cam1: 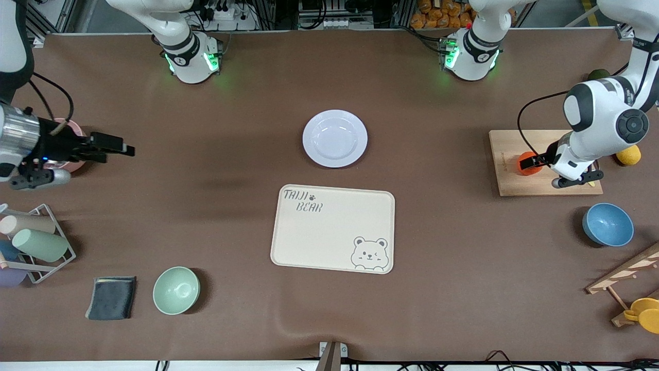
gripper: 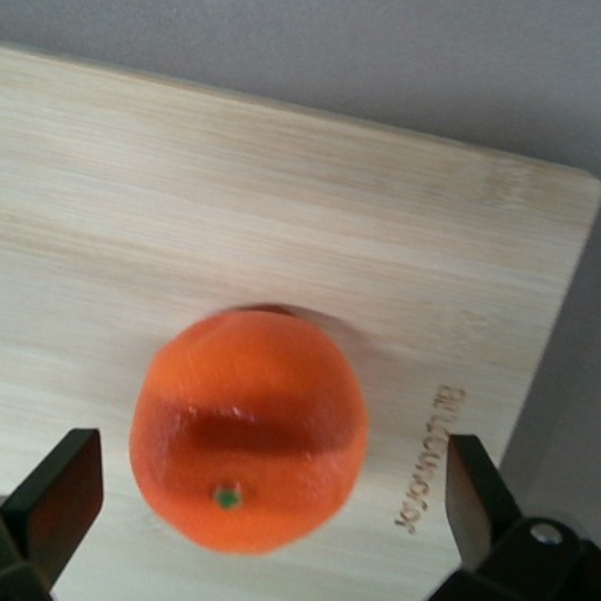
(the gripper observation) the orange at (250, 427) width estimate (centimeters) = 7.1
